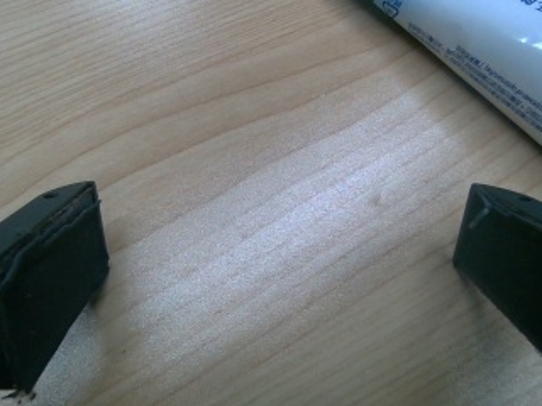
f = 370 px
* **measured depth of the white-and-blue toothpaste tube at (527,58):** 10.4cm.
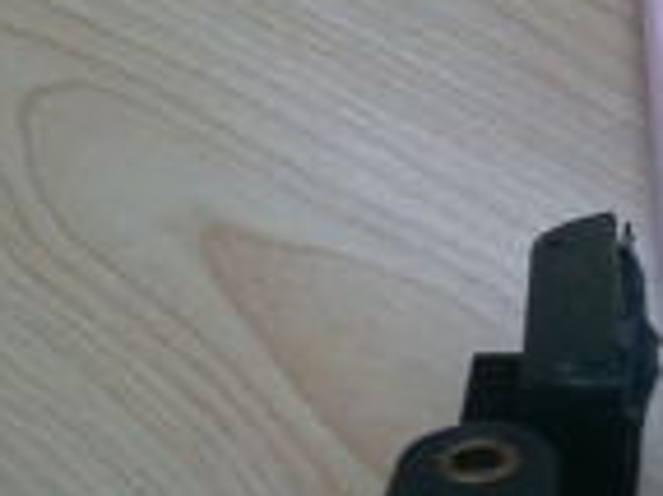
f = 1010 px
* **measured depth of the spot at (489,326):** 13.6cm.
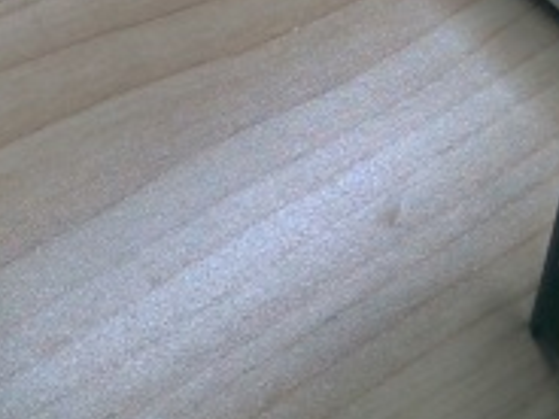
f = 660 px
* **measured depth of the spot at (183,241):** 10.3cm.
